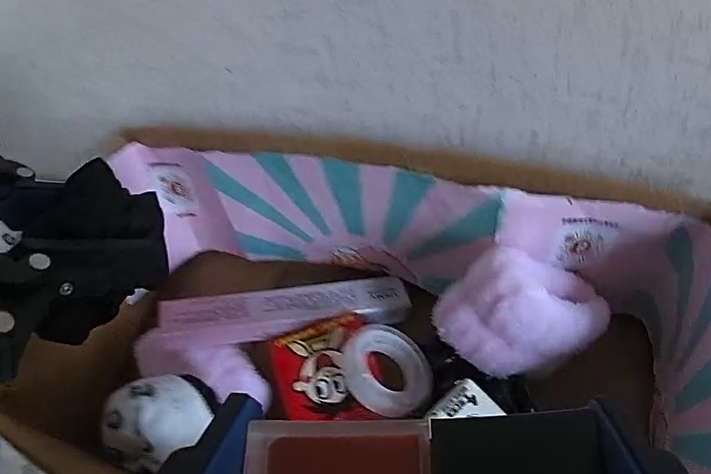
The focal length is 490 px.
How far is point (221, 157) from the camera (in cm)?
22.5
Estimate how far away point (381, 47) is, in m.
0.19
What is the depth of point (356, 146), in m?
0.23
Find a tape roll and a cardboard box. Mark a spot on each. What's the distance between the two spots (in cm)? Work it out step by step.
Tape roll: at (370, 340), depth ≈ 22.5 cm
Cardboard box: at (56, 383), depth ≈ 20.6 cm
Gap across the image ≈ 18.0 cm
Depth gap = 22.5 − 20.6 = 1.9 cm
Distance = √(gap across the image² + depth gap²) = √(18.0² + 1.9²) = 18.1 cm
